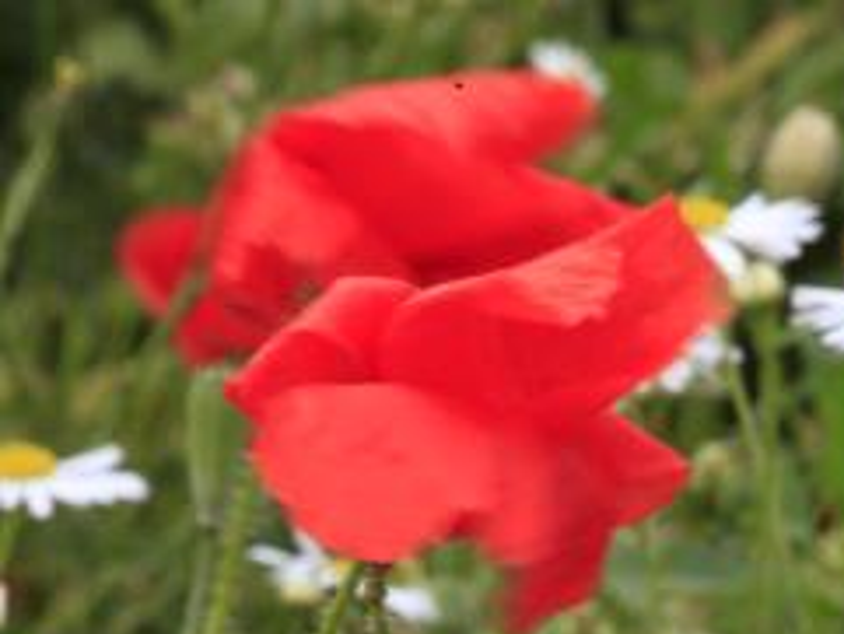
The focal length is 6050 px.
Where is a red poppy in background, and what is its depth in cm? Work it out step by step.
Location: (369, 201)
Edges: (131, 281), (590, 117)
Span in the image = sqrt((590 - 131)**2 + (281 - 117)**2) = 487 px
True span ~ 6.8 cm
Depth = focal length * true span / span in the image = 6050 * 6.8 / 487 = 84.5 cm
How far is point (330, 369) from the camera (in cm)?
80.0
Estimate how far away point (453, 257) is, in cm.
84.7
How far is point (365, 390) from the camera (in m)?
0.792
